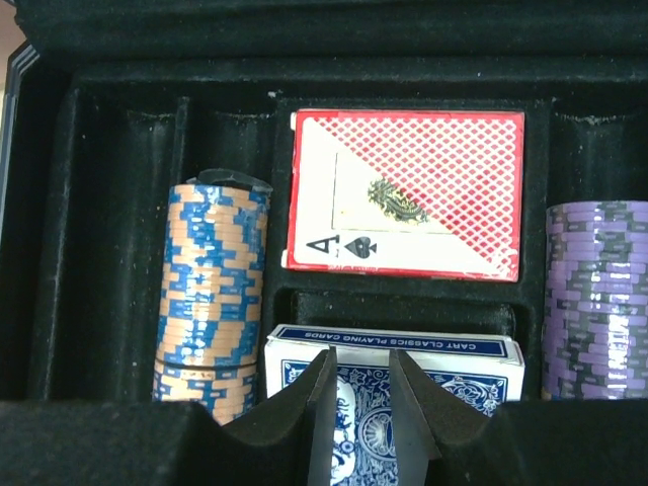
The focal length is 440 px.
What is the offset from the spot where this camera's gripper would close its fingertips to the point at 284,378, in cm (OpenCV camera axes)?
(-2.8, 1.1, 1.7)

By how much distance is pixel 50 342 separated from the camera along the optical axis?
0.19 metres

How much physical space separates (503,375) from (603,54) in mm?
115

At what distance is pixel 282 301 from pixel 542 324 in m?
0.10

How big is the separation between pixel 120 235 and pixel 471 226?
6.29 inches

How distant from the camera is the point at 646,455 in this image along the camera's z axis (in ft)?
0.09

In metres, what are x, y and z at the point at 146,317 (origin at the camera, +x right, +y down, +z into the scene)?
(-0.082, 0.035, 0.213)

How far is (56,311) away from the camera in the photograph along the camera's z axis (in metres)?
0.20

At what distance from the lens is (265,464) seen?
63mm

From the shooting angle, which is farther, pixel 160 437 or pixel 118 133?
pixel 118 133

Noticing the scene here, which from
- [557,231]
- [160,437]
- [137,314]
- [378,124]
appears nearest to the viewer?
[160,437]

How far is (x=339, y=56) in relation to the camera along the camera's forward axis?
0.17m

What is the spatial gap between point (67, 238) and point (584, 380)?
0.686 feet

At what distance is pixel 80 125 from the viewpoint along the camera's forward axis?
0.20 metres

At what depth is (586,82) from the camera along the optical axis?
0.15 metres

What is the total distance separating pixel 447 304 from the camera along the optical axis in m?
0.18

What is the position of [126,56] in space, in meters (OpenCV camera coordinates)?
(-0.077, -0.074, 0.182)

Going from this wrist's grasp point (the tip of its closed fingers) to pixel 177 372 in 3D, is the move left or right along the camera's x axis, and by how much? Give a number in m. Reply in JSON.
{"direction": "left", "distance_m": 0.066}

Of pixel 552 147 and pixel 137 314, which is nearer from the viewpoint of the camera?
pixel 552 147

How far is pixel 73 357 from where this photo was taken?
0.659ft

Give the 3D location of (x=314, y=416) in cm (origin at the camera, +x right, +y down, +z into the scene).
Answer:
(-0.2, 3.8, 9.5)

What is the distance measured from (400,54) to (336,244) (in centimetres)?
7.5

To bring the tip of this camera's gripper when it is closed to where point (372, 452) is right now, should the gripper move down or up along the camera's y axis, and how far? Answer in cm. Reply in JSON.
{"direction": "down", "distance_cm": 4.0}

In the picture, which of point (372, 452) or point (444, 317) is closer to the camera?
point (372, 452)

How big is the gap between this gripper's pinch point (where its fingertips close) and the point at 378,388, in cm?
1.8

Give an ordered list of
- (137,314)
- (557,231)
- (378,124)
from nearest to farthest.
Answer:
(557,231) → (378,124) → (137,314)

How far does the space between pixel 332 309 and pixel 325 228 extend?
3.9 cm
